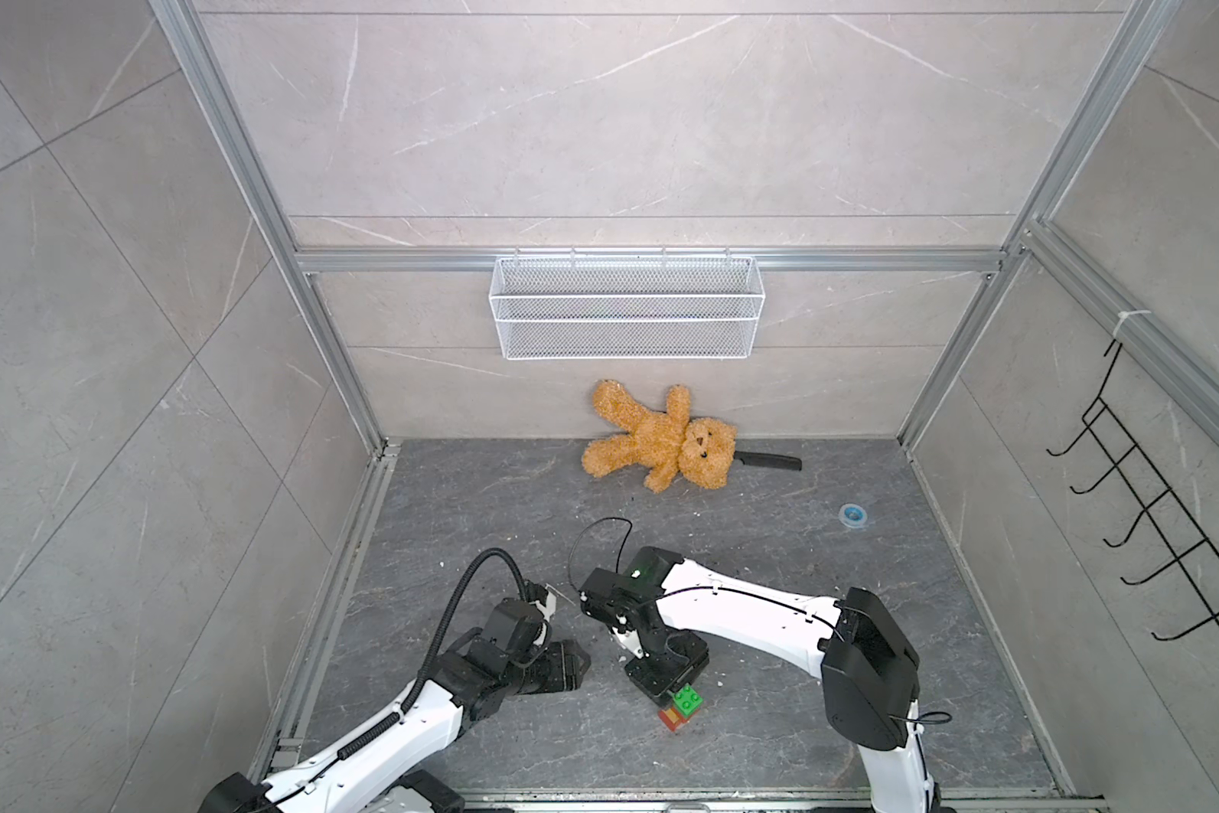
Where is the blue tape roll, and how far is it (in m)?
(852, 515), 1.101 m
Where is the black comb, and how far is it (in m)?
(791, 462), 1.199 m
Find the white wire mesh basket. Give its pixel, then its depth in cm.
(724, 310), 90.7 cm
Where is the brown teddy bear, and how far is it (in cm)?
(672, 446), 113.6 cm
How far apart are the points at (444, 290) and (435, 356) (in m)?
0.15
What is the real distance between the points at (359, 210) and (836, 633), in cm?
91.9
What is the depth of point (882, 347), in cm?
109.5
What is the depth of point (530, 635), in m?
0.68
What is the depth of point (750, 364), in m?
1.13
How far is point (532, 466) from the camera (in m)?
1.19
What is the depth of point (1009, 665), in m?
0.96
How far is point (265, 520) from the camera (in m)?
0.89
